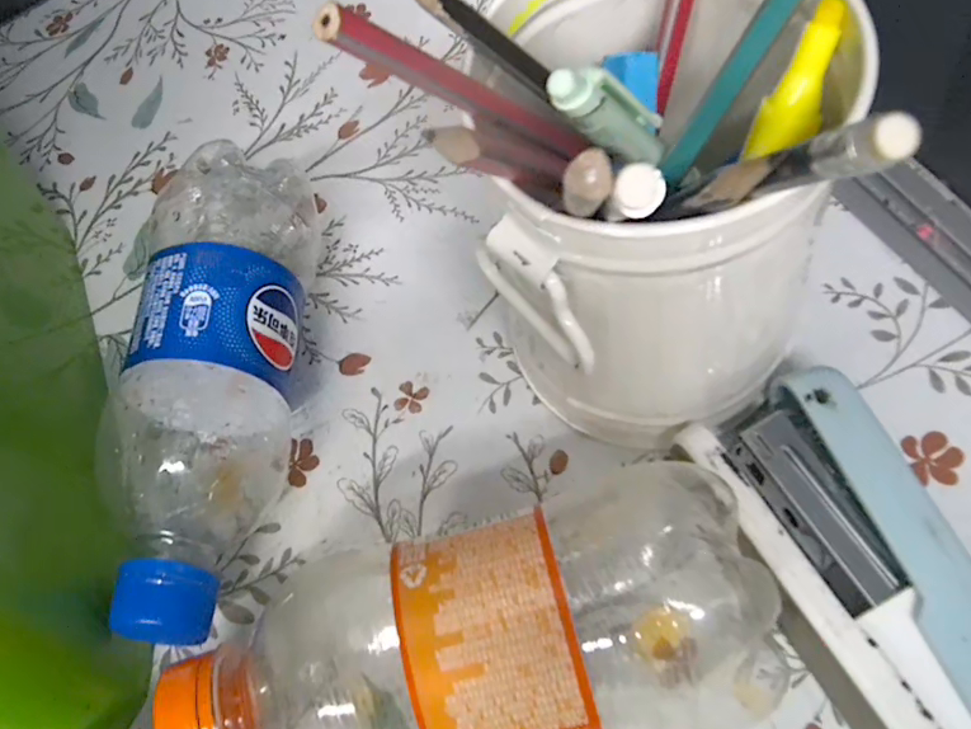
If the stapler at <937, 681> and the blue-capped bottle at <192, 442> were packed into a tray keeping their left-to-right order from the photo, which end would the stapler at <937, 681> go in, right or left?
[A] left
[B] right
B
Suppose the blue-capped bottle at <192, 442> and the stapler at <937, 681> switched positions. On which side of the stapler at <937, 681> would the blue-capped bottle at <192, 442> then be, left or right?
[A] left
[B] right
B
